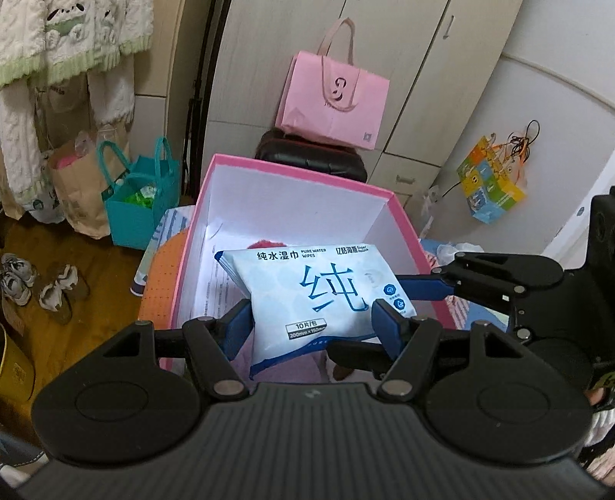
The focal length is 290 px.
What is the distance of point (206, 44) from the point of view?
855 millimetres

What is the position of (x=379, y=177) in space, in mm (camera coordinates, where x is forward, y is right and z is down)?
(1228, 303, -262)

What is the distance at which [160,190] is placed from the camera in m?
0.79

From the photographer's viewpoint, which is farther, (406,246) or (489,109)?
(489,109)

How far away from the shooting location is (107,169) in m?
0.75

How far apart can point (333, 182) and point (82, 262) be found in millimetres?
1120

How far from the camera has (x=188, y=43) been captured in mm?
830

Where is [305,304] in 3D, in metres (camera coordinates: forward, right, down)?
(0.153, -0.003, 0.036)

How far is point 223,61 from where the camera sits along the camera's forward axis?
0.76m

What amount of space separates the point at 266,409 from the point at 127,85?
3.706ft

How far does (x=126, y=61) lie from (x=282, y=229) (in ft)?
2.97

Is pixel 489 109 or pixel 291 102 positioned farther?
pixel 489 109

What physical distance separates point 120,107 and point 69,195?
14.44 inches

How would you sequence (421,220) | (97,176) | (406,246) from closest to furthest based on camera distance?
1. (406,246)
2. (97,176)
3. (421,220)

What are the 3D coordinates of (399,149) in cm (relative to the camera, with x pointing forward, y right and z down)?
(112.9, 37.1, -37.1)

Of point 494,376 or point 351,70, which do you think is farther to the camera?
point 351,70

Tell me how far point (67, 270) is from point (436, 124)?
1.59 m

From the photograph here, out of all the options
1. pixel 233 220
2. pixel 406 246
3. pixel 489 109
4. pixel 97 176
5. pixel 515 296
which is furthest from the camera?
pixel 489 109

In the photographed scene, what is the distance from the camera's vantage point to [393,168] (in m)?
1.20

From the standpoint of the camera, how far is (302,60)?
75.6 cm

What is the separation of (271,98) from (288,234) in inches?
28.18

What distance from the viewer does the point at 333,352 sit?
0.475ft

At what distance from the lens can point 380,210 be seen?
336 millimetres
